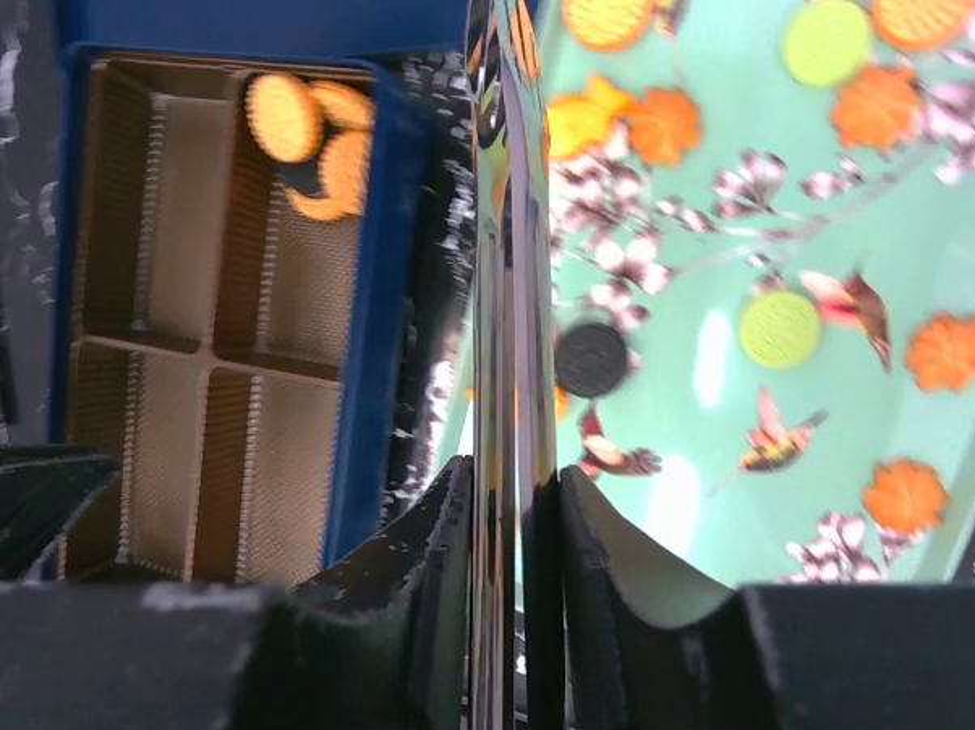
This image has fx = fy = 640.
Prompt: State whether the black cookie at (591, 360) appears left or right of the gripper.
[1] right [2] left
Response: 1

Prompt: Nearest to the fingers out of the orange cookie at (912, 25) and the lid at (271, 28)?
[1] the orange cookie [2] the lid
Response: 1

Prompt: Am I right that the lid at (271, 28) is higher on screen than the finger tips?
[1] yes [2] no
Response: 1

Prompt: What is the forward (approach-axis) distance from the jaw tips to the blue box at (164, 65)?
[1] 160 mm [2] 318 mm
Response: 2

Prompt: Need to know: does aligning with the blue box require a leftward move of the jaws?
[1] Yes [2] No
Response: 1

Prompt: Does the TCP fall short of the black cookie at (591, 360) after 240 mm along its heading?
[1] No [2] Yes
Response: 1

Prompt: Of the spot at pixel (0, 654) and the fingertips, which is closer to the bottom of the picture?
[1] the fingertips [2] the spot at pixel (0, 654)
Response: 2

